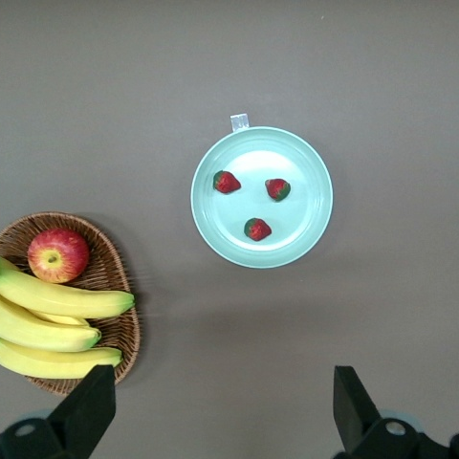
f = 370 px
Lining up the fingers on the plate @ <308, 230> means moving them 9.5 cm to the right and 3.4 cm up.
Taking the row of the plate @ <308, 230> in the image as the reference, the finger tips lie below it.
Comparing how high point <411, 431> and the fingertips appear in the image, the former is lower.
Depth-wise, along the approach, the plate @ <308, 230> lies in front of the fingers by 37.2 cm.
